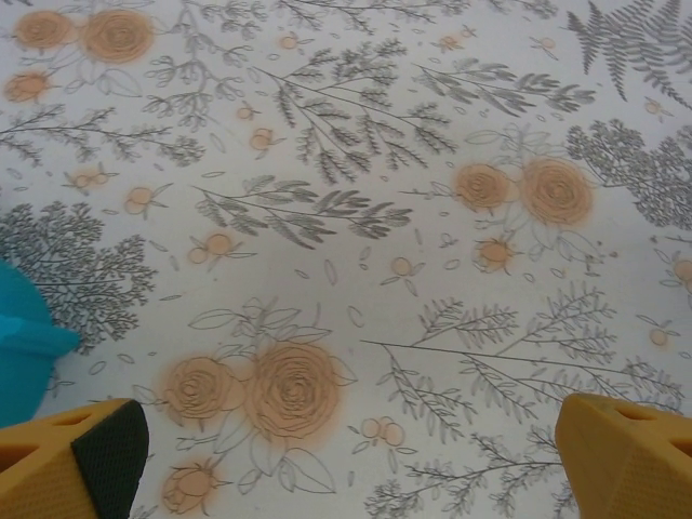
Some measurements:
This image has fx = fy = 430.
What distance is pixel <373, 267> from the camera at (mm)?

approximately 210 mm

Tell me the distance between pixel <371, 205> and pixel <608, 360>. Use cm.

approximately 14 cm

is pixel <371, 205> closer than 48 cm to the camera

yes

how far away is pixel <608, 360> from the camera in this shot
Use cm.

approximately 20 cm

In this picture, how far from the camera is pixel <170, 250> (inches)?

approximately 8 in

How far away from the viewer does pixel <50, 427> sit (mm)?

approximately 77 mm

